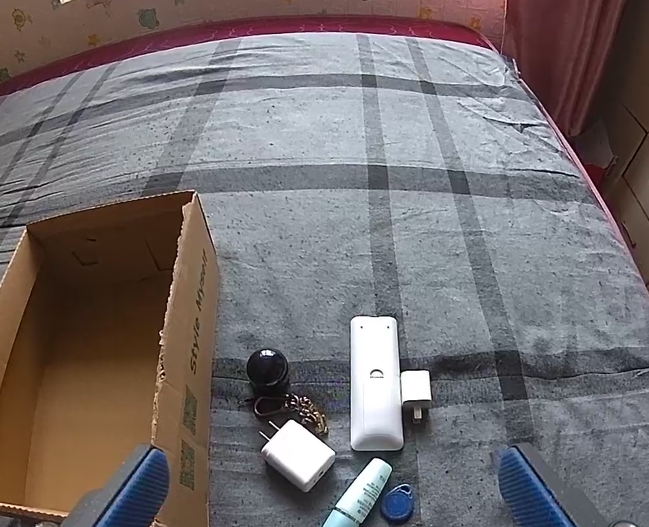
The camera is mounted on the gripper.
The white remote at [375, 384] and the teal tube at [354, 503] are 0.11 meters apart.
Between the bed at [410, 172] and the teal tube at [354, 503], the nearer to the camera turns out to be the teal tube.
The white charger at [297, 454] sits 0.31 meters from the camera.
